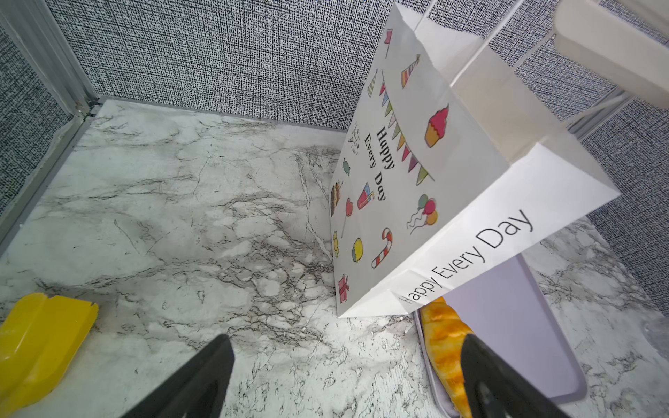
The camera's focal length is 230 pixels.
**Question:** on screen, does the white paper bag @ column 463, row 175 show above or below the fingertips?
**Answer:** above

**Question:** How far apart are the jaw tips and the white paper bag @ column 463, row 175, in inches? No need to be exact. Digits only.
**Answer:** 4

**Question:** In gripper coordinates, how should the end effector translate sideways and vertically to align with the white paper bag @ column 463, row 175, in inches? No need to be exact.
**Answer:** right: 3 and up: 2

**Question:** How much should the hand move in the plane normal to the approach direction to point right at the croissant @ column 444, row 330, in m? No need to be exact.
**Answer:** right: 0.13 and down: 0.18

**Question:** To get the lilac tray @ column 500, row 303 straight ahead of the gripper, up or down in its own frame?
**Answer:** down

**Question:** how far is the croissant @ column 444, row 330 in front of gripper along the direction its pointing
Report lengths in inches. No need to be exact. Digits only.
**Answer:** 6

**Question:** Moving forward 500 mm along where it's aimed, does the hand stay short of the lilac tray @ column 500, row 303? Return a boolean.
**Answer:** false

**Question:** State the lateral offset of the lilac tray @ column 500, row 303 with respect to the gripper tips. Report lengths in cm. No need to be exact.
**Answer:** right: 27

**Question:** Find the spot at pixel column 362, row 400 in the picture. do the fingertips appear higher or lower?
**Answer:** higher

